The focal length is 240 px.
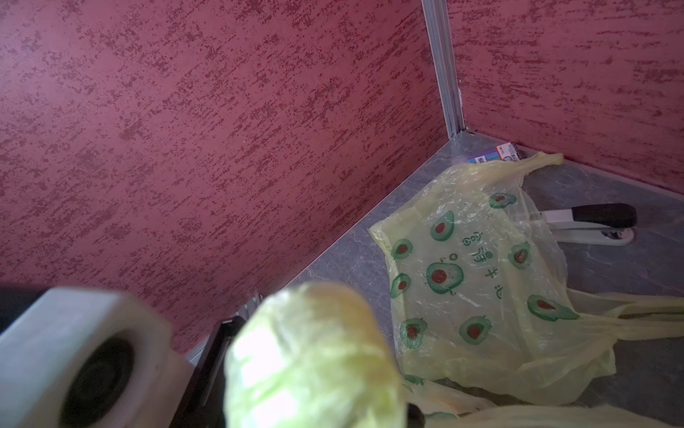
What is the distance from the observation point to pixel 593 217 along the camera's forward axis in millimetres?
357

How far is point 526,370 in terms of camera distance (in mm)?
305

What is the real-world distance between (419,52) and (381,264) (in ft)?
1.532

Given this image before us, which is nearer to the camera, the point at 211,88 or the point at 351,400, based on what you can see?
the point at 351,400

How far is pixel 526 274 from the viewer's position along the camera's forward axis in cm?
38.0

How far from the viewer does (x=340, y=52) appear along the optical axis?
484 millimetres

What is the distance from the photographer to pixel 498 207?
44.8 cm

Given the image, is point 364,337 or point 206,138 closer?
point 364,337

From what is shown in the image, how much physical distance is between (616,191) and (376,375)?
0.580m

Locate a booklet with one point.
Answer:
[496, 153]

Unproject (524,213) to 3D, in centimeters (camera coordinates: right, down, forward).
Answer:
(32.2, 0.6, 41.4)

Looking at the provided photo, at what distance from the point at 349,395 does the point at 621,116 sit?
578mm

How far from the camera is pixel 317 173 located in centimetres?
58.8

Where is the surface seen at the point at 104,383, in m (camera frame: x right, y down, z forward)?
(-0.062, 0.043, 0.063)

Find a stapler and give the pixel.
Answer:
(592,222)

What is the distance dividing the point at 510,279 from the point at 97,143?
69.9 cm

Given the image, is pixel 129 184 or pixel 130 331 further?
pixel 129 184

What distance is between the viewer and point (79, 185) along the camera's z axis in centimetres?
40.2

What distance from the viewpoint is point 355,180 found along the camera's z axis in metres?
0.647
